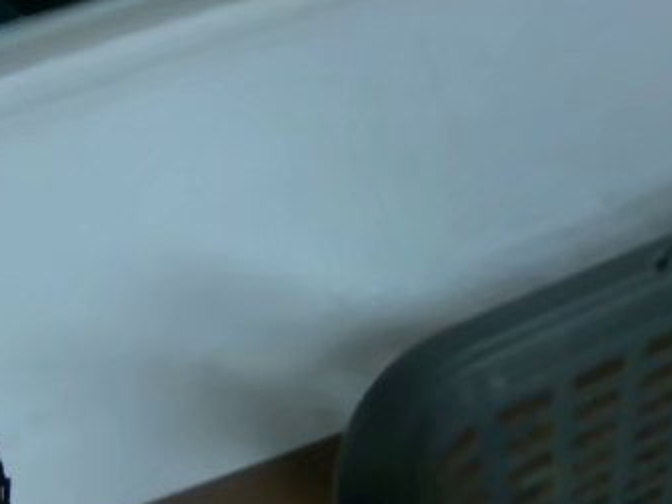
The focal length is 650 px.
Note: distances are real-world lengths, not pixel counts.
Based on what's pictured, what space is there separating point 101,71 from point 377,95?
149 mm

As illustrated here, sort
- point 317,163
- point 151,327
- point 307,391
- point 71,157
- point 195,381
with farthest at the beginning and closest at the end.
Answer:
point 307,391
point 195,381
point 151,327
point 317,163
point 71,157

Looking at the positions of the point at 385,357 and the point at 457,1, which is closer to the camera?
the point at 457,1

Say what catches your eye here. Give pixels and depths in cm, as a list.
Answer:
- pale wall [267, 149]: 37.1 cm

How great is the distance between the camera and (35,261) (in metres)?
0.371

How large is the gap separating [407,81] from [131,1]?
0.155m

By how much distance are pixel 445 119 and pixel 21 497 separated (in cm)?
42.4

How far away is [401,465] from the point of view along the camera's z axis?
23.8 centimetres

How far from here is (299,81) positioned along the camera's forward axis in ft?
1.155

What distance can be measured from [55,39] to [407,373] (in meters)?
0.242

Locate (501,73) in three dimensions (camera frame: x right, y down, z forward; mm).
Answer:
(96, -105, 383)

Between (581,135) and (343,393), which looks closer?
(581,135)

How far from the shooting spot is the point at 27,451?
465 millimetres

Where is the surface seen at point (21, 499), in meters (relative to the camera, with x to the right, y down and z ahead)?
(-0.246, 0.193, 0.495)

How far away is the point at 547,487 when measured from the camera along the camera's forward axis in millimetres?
324

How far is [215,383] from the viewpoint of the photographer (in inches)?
18.78

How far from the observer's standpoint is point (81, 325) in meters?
0.409

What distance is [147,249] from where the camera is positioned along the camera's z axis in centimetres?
38.9
